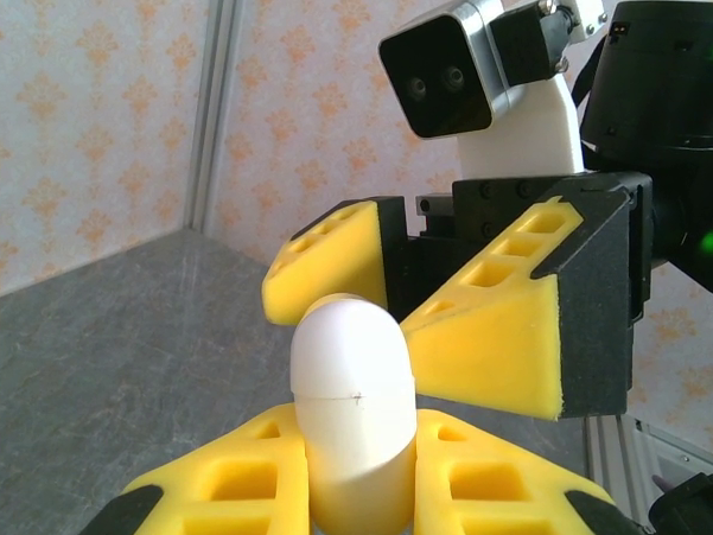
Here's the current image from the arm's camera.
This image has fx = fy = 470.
How far away does the spot at (320, 165) sit from the point where this was shot? I need it in inches.
=> 29 inches.
From the camera's point of view, is the spot at (193, 290) or the spot at (249, 451) farther away?
=> The spot at (193, 290).
How long would a straight line from the spot at (249, 451) to the spot at (591, 403) be? I need it in inches.
=> 3 inches.
When you look at this picture and think about how far things are from the camera, which would you say is nearer, the spot at (591, 403) or the spot at (568, 104)?
=> The spot at (591, 403).
Quick one: depth of the spot at (23, 21)? I need it in inches.
=> 19 inches.
Find the real distance, not the image one, between the spot at (435, 459) and the spot at (320, 165). I need it in inches.
=> 28 inches.
Compute the depth of the spot at (435, 459) in camera coordinates. I need it in inches.
=> 3 inches.
Distance from the spot at (568, 104) to the spot at (193, 290)? I need it in inches.
=> 24 inches.
